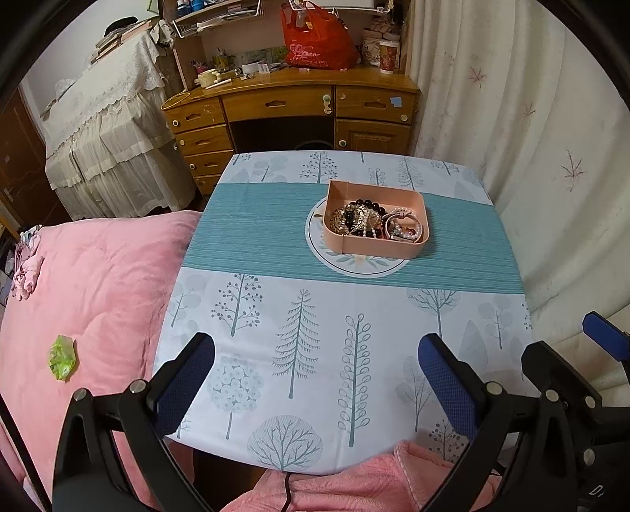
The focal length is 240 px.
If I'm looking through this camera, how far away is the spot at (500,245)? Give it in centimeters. I'd say 39 cm.
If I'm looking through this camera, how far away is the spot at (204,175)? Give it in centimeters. I'd say 120 cm.
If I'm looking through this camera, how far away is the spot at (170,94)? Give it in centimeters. I'd say 90 cm.
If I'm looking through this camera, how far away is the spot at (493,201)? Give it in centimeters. I'd say 47 cm.
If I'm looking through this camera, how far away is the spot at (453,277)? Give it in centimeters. I'd say 36 cm.
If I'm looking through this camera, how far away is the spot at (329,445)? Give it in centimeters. I'd say 25 cm.
